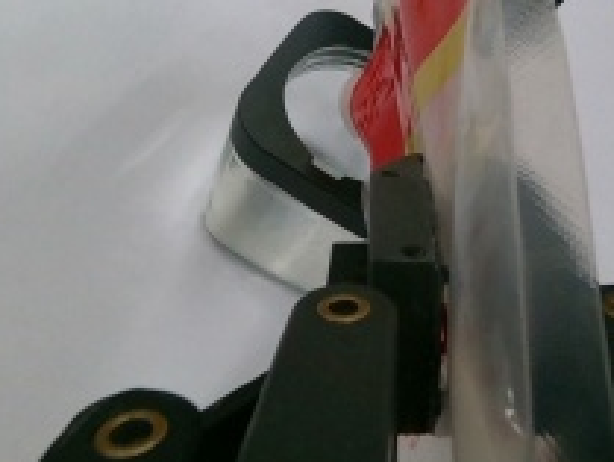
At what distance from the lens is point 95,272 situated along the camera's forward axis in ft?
0.844

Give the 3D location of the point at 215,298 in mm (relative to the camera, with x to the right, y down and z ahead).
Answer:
(-36, 27, 267)

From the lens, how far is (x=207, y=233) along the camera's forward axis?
0.908 ft

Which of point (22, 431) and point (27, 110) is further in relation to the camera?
point (27, 110)

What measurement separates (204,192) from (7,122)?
0.270 ft

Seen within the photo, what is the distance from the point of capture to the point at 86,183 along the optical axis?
27.0cm

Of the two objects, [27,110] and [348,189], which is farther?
[27,110]

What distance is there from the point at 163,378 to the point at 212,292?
0.038 metres

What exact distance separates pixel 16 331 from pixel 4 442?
3.8 centimetres

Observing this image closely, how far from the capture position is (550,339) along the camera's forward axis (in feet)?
0.216

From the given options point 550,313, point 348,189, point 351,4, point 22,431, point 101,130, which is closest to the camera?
point 550,313

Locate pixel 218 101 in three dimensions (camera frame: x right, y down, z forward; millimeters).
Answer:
(-41, -61, 305)

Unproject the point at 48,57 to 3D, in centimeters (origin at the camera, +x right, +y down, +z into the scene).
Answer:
(-11.1, -7.6, 28.8)

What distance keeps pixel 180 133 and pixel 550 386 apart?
0.816 feet

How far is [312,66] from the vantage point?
0.228 m

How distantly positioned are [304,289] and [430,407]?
0.630ft

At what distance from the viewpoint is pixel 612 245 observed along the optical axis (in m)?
0.341

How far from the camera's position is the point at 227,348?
0.852 ft

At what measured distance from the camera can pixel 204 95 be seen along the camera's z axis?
0.304 m

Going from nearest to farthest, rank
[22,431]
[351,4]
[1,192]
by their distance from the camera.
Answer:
1. [22,431]
2. [1,192]
3. [351,4]

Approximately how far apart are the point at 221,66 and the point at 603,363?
276 mm

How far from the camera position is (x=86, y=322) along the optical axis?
249 millimetres

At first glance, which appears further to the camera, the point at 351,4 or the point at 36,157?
the point at 351,4
